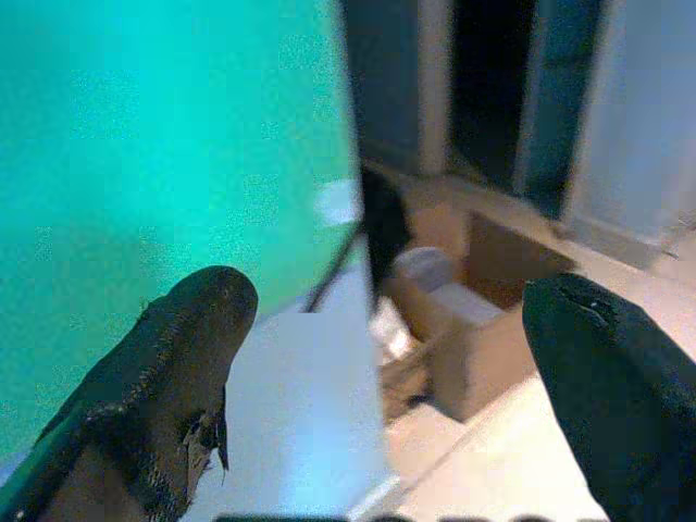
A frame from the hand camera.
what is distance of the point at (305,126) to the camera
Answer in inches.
13.8in

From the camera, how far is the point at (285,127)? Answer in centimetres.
33.9cm

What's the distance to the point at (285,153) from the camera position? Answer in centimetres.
34.8cm

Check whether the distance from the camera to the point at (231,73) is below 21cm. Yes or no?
No

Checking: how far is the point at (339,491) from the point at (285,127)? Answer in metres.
0.534m

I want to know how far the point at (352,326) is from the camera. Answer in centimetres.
49.5cm

